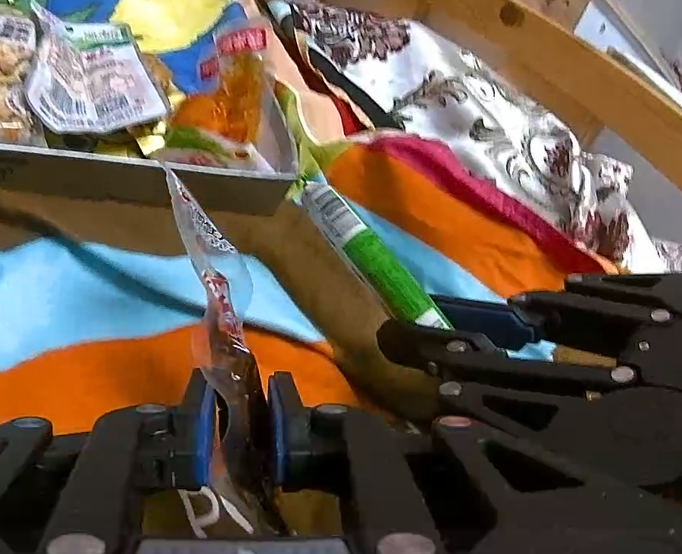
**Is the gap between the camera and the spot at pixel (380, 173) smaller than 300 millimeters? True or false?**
False

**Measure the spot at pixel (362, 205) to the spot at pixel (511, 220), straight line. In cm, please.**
My estimate is 10.1 centimeters.

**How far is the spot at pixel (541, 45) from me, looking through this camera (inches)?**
The spot at pixel (541, 45) sits about 19.2 inches away.

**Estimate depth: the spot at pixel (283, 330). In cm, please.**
Estimated at 24.3 centimeters.

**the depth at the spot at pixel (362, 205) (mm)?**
Its depth is about 363 millimeters.

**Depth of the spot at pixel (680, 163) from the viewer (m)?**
That's 0.402 meters.

